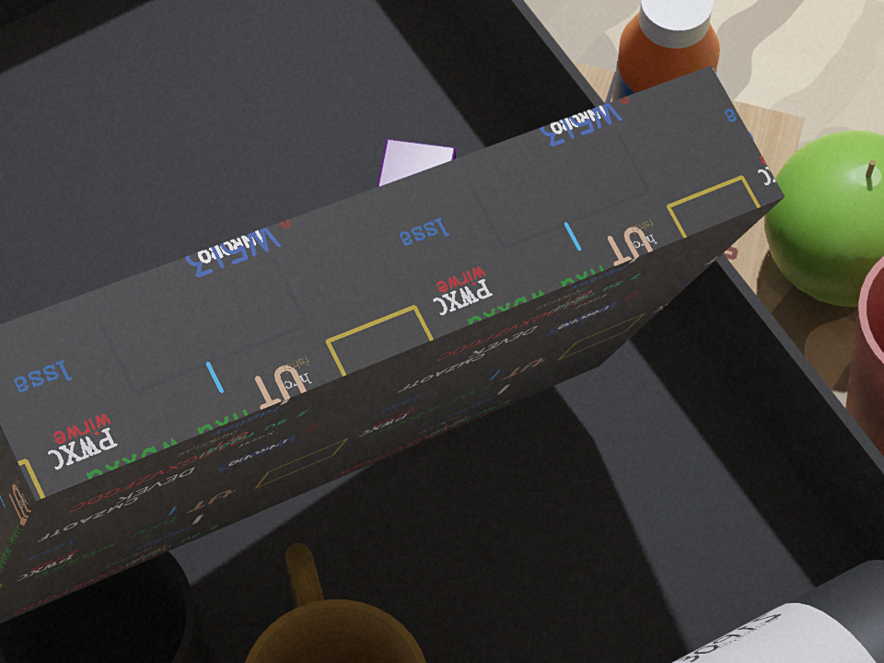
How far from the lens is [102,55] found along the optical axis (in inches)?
39.25

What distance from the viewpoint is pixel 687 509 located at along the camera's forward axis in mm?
888

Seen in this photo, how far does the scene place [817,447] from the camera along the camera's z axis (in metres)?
0.864

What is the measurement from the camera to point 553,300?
70.5 centimetres

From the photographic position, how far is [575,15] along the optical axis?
101.1cm

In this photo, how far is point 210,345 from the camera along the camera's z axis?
64.5 cm

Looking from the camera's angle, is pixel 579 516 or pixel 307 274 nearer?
pixel 307 274

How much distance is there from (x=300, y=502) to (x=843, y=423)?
0.229 meters

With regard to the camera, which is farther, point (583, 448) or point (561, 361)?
point (583, 448)

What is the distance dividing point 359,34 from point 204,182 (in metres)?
0.108

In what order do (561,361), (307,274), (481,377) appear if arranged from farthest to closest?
(561,361), (481,377), (307,274)

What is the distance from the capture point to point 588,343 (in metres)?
0.818

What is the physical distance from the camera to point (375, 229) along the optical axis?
2.223ft

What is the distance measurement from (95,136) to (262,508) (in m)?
0.246

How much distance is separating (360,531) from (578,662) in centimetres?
10.7

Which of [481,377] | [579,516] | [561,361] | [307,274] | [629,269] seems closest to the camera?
[307,274]

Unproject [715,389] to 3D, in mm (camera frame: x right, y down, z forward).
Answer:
(119, 25, 914)

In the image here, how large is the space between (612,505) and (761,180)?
0.674ft

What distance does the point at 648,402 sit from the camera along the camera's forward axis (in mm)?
912

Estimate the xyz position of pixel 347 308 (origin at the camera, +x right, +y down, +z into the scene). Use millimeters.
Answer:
(-30, -7, 664)

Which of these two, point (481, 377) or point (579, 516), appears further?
point (579, 516)

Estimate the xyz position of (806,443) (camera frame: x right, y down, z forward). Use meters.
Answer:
(0.151, 0.046, 0.872)

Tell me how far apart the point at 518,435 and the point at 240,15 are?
25.6cm
